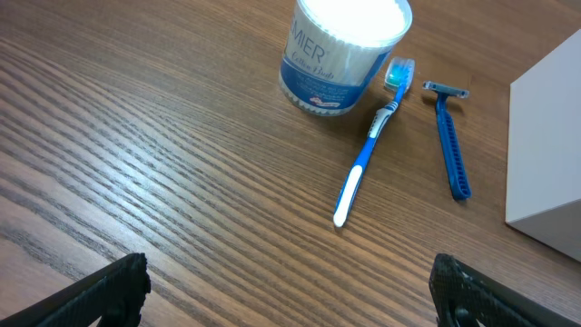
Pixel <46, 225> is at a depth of 0.168 m.
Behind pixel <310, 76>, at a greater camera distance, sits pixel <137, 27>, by 0.036 m.
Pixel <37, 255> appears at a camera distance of 0.160 m.
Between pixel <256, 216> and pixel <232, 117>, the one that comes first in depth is pixel <256, 216>.
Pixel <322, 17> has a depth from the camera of 0.183 m.
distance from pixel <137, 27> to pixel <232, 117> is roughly 0.121 m
